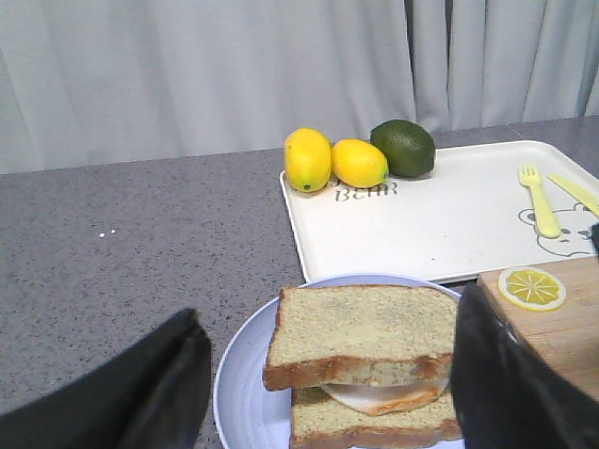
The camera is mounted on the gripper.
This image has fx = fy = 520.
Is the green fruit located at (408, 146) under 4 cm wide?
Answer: nope
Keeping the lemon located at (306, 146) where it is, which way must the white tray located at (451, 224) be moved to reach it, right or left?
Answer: left
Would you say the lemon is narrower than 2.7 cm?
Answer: nope
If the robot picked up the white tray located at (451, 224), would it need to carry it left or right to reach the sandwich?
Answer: left
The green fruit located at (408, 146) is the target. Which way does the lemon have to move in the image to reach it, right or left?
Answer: right
